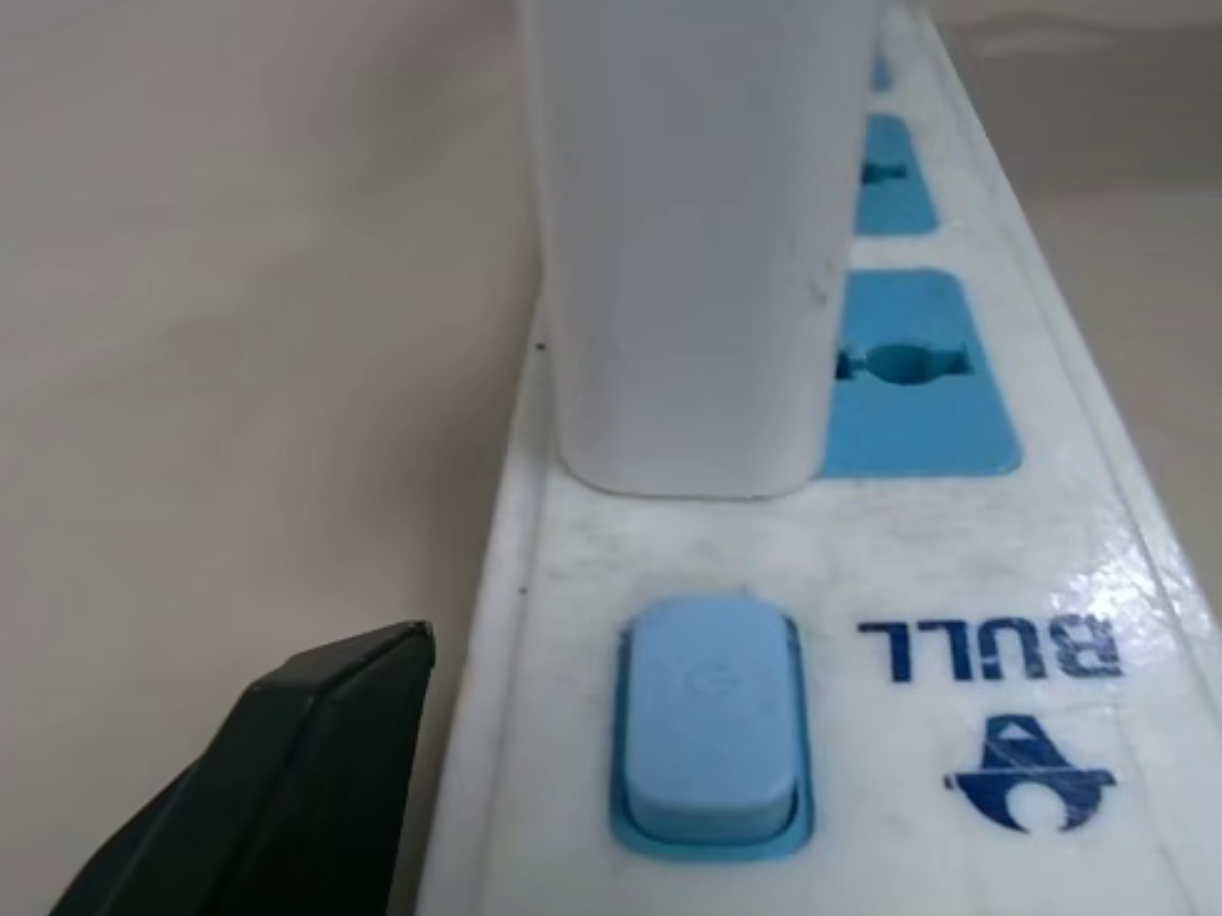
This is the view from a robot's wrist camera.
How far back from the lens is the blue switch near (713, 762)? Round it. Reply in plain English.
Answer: Looking through the camera, the blue switch near (713, 762) is about 6 cm away.
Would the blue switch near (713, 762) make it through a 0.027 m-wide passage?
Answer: Yes
